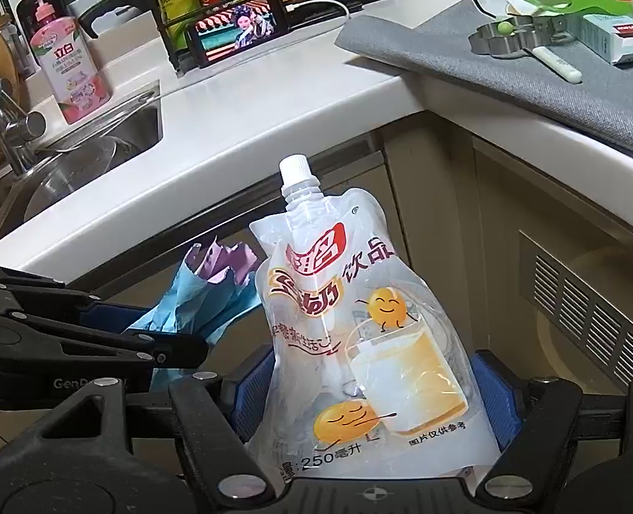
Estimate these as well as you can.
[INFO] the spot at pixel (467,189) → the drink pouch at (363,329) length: 33 cm
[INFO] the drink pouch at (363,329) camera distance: 14 cm
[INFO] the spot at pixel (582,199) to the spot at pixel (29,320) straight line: 33 cm
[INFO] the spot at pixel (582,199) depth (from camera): 27 cm
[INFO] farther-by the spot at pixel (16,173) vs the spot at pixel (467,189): 26 cm
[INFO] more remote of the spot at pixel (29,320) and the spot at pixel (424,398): The spot at pixel (29,320)
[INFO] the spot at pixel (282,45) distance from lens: 60 cm
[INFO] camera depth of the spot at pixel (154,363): 18 cm
